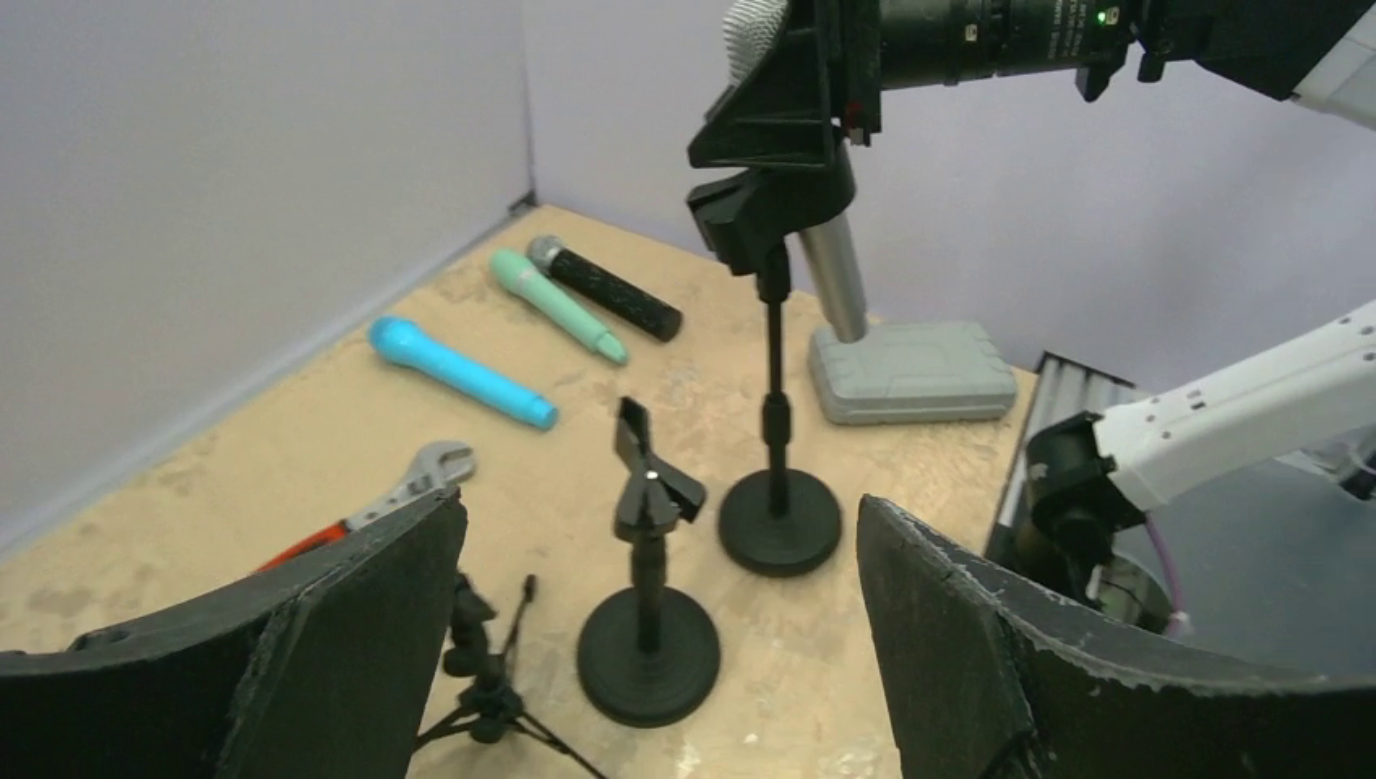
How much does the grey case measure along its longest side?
About 20.4 cm, I think.
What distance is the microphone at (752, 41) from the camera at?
Maybe 33.4 cm.
